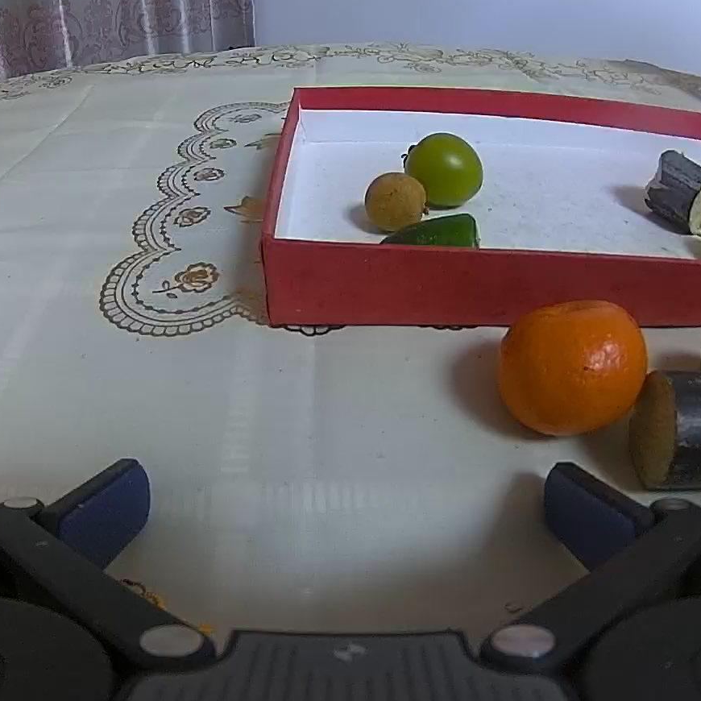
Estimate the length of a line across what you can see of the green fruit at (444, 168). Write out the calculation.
True size ≈ 3.5 cm
Endpoints: (423, 138), (467, 199)
Size in the image = √((467 − 423)² + (199 − 138)²) = 75 px
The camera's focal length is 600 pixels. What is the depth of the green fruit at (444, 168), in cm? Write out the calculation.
Depth = focal length × true size / size in the image = 600 × 3.5 / 75 = 28.0 cm
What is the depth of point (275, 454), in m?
0.166
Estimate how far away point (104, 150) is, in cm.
36.2
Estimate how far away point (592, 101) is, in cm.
34.3
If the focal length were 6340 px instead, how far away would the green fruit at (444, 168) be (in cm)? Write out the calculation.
Depth = focal length × true size / size in the image = 6340 × 3.5 / 75 = 295.9 cm
